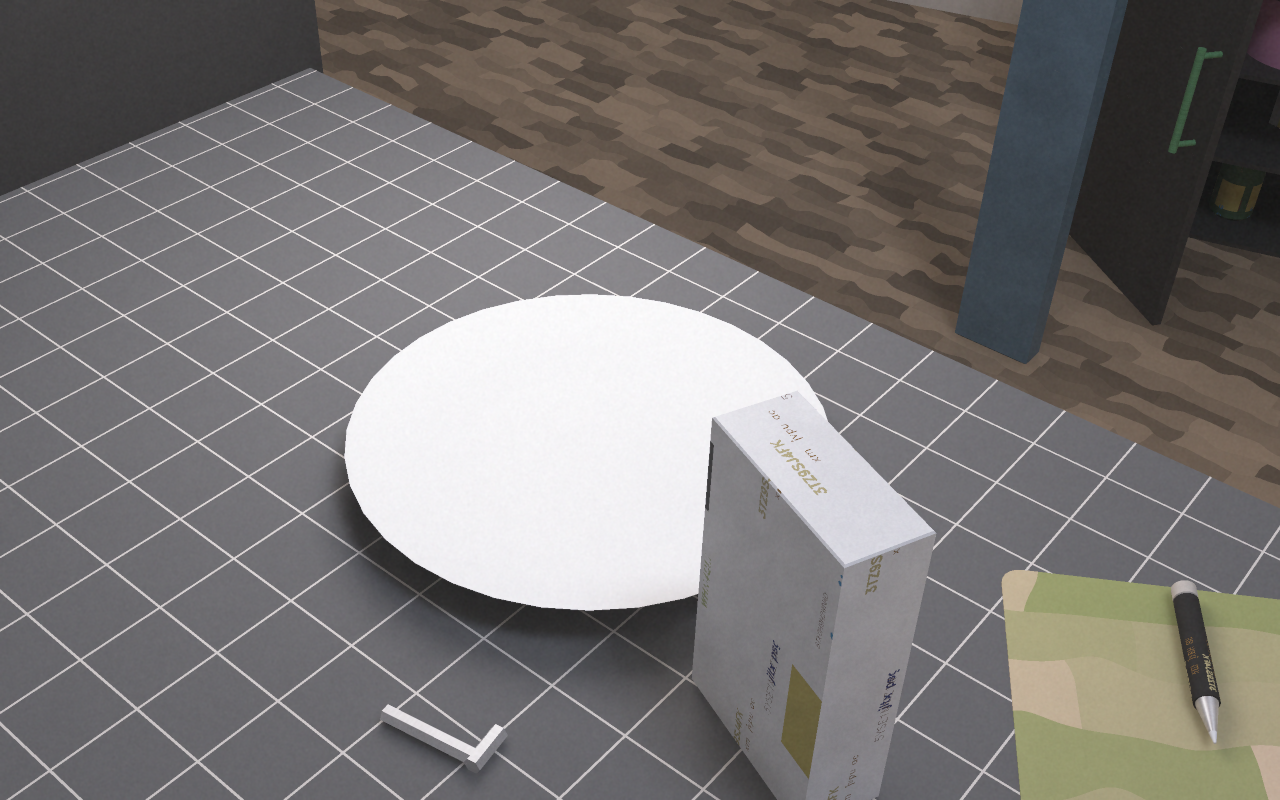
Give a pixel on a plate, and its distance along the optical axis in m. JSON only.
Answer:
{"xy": [557, 446], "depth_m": 0.748}

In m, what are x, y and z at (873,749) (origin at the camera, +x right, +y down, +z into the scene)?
(0.092, 0.138, 0.559)

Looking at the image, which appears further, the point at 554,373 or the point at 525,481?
the point at 554,373

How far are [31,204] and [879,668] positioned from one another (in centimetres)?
67.4

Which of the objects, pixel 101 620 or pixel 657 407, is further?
pixel 657 407

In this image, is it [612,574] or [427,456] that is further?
[427,456]

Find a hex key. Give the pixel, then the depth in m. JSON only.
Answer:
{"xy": [445, 740], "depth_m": 0.593}

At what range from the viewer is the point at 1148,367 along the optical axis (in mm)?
1979

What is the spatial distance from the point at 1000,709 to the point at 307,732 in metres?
0.301

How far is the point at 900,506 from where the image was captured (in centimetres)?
50.0

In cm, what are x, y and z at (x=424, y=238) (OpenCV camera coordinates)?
(-13.9, -10.4, 91.1)

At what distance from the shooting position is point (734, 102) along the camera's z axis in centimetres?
257.8

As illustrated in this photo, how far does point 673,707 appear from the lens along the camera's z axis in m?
0.619

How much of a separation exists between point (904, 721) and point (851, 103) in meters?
2.104

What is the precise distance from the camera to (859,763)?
0.561 meters

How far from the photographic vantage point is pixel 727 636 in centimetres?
58.2

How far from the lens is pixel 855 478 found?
0.511 metres

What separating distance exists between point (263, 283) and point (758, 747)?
1.480 ft

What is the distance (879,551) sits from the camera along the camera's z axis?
0.482 meters
